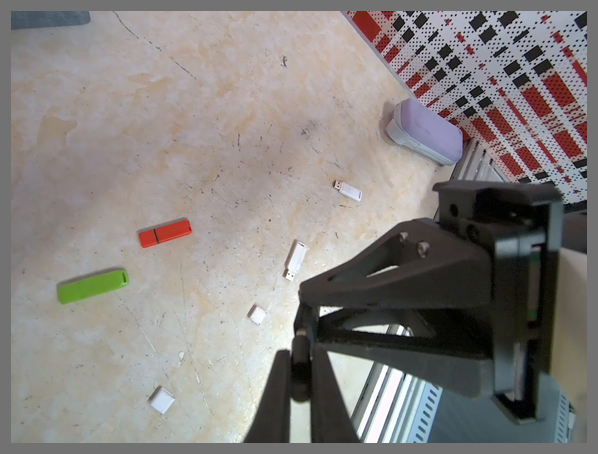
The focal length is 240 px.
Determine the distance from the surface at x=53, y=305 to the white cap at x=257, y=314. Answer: Around 21.0 cm.
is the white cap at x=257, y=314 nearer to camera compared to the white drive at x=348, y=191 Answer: Yes
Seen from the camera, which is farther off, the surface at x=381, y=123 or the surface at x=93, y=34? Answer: It's the surface at x=381, y=123.
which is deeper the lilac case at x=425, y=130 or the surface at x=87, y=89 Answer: The lilac case at x=425, y=130 is further away.
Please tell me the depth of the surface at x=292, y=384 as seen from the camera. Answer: Maybe 8.6 cm.
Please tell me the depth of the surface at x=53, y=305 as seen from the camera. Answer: About 24.7 cm.
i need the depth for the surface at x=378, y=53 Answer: I'd say 52.3 cm.
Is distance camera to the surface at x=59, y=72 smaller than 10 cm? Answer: No
